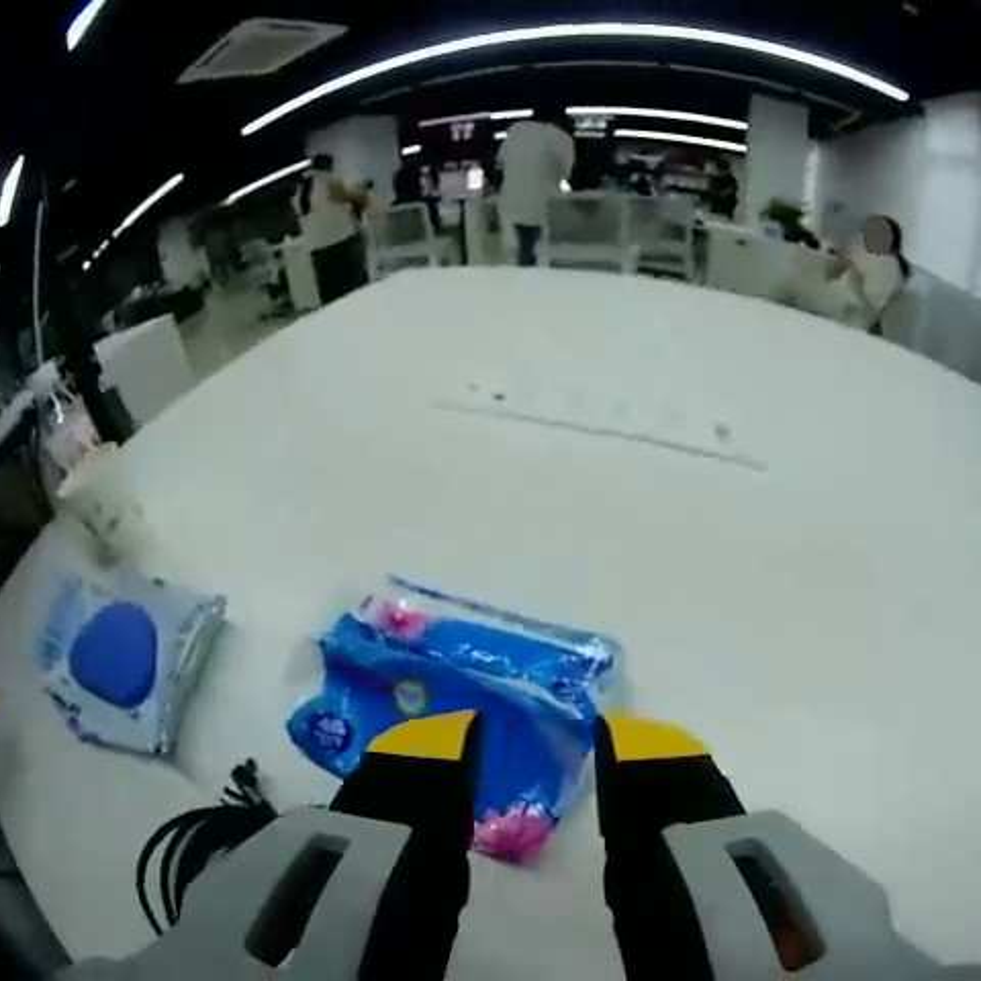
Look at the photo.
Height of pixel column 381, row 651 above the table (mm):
30
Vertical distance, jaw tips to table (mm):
64
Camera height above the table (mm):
192
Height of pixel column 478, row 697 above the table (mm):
20
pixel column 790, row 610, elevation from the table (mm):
0
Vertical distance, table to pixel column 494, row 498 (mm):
0
